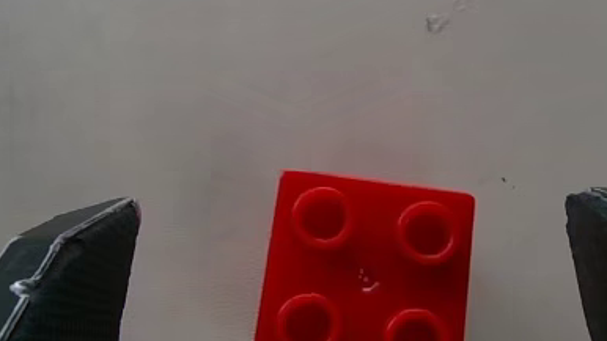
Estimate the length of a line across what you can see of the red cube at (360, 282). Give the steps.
Real span: about 3.2 cm
Opposite edges: (265, 269), (466, 297)
Span in pixels = sqrt((466 - 265)^2 + (297 - 269)^2) = 203 px
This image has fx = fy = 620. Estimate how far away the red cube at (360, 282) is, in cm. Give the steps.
Distance = focal length * real span / span in pixels = 620 * 3.2 / 203 = 9.8 cm
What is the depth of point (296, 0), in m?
0.139
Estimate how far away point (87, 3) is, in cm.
13.9
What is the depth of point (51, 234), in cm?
7.7
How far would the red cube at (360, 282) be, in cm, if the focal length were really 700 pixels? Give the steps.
Distance = focal length * real span / span in pixels = 700 * 3.2 / 203 = 11.0 cm
